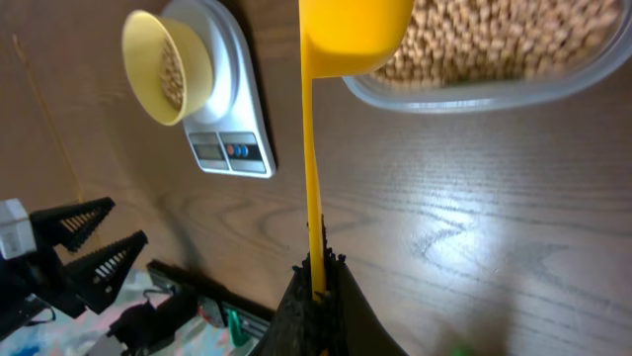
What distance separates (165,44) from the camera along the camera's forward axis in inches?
14.87

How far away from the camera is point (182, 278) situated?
2.255ft

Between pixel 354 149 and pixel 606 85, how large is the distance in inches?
7.71

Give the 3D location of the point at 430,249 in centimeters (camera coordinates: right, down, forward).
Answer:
(11.6, 7.3, 31.7)

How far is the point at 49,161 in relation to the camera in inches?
35.24

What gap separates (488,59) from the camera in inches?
7.69

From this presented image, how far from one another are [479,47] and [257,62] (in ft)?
0.80

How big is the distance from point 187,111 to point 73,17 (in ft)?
1.52

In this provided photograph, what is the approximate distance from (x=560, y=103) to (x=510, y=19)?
0.253 feet

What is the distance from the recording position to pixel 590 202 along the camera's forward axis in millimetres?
227

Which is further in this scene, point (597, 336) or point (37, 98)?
point (37, 98)

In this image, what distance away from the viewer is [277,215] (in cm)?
43.9

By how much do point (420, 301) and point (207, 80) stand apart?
1.097ft

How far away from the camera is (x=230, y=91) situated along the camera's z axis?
36.0 cm

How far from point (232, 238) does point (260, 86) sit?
0.27 metres

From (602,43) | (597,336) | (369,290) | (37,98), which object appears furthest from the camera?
(37,98)

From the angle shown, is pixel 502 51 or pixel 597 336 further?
pixel 597 336

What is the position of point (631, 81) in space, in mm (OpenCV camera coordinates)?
(195, -58, 195)

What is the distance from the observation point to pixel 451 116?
26.3cm

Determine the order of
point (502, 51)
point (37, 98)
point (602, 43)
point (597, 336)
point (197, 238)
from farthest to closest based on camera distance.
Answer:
1. point (37, 98)
2. point (197, 238)
3. point (597, 336)
4. point (502, 51)
5. point (602, 43)

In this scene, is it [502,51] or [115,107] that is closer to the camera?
[502,51]

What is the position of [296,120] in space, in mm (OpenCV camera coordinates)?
(-18, -63, 362)

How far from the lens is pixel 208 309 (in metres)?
0.62
